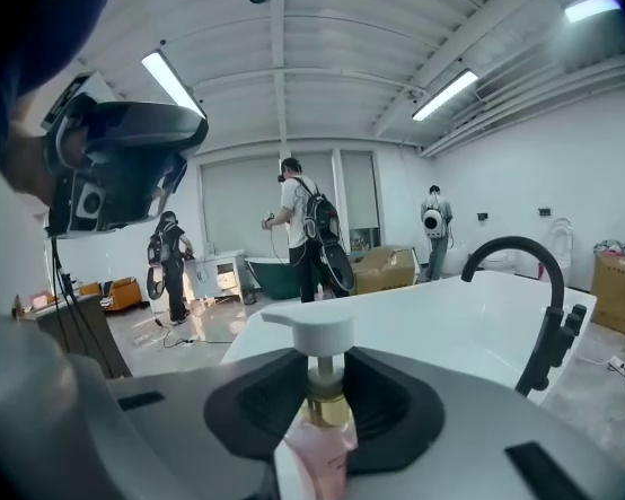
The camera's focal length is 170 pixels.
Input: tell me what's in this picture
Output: a gripper holds a pink bottle with a white pump top in a white-walled room with bathtubs, cardboard boxes and a few people wearing backpacks.
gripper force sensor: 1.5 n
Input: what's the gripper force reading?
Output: 1.5 n
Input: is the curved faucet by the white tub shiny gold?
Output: no, it's black
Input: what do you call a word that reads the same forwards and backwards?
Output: it's called a palindrome.
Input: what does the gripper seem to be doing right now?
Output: it seems to be holding a bottle and moving it near a bathtub.
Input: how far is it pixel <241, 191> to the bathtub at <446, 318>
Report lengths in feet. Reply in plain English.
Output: Roughly 12.1 feet in a straight line.
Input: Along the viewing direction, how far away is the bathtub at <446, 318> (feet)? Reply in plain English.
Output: Somewhere near 1.7 feet.
